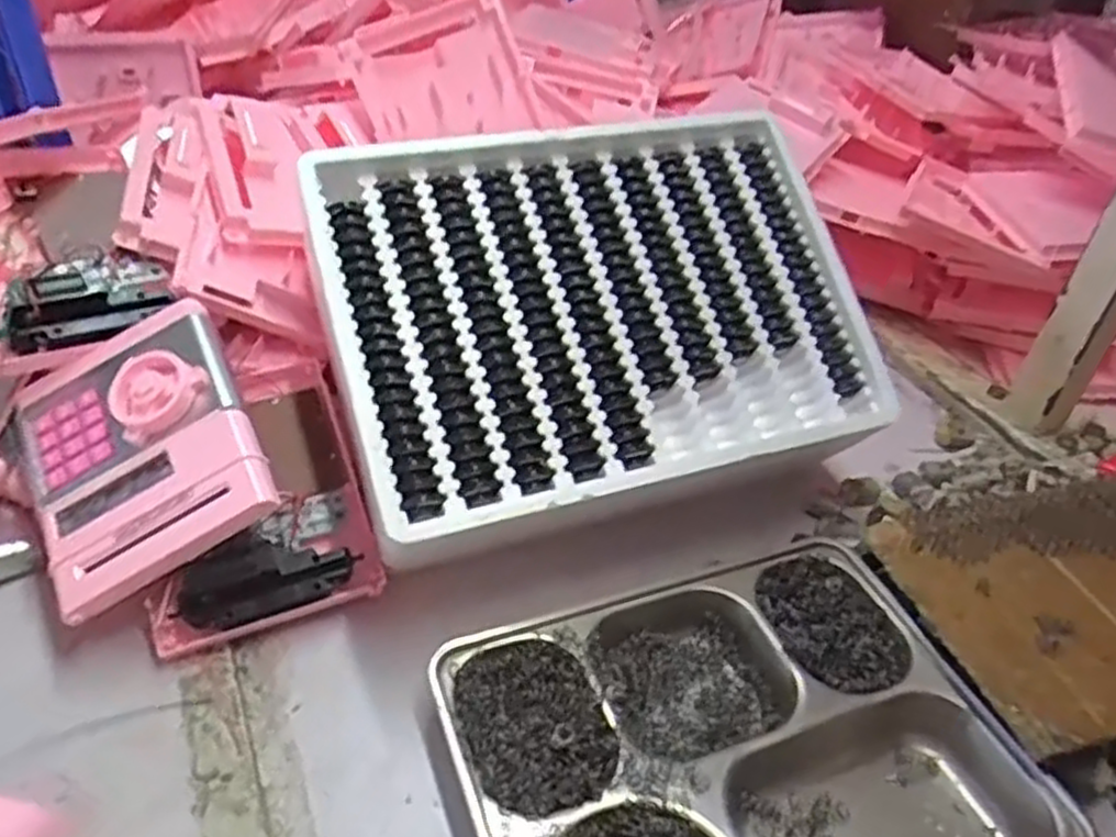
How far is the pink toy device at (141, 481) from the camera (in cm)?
47.6
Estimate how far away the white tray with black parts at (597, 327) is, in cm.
53.4
